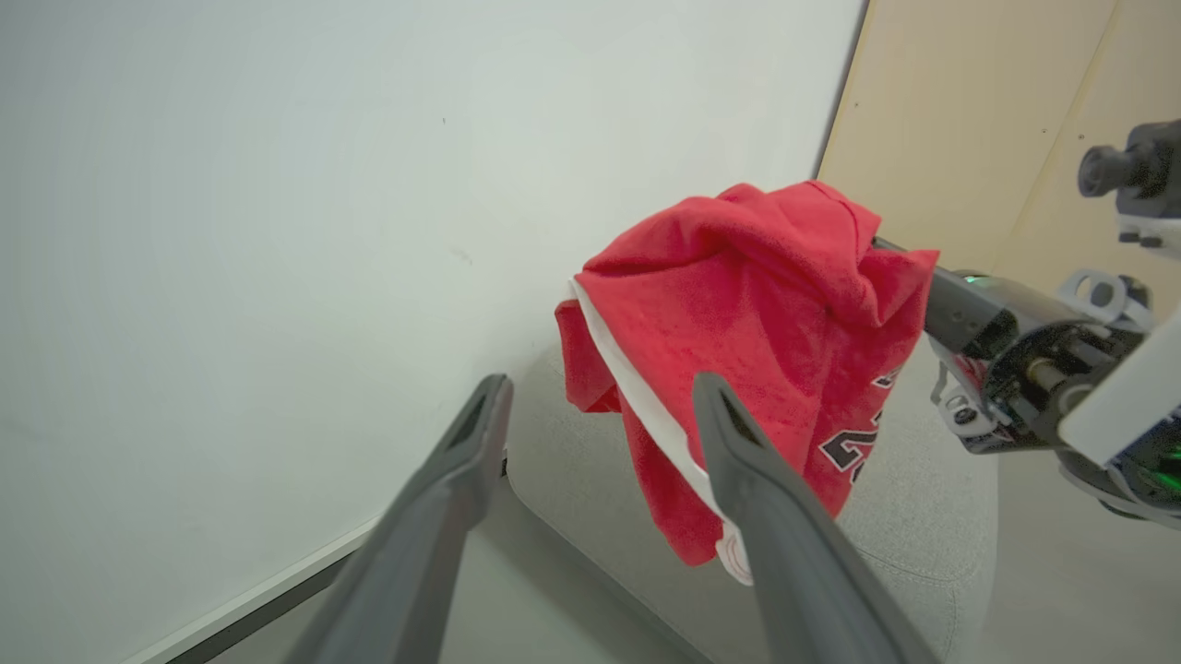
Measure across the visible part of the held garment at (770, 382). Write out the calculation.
Real span: about 14.1 cm
Opposite edges: (582, 272), (874, 444)
Span in pixels = sqrt((874 - 582)^2 + (444 - 272)^2) = 339 px
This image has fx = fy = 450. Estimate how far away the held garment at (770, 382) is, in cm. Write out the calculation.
Distance from the camera = focal length * real span / span in pixels = 450 * 14.1 / 339 = 18.7 cm
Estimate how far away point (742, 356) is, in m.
0.174
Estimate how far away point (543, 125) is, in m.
0.628
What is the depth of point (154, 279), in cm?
36.8
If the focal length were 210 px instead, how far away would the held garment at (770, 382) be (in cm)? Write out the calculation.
Distance from the camera = focal length * real span / span in pixels = 210 * 14.1 / 339 = 8.7 cm
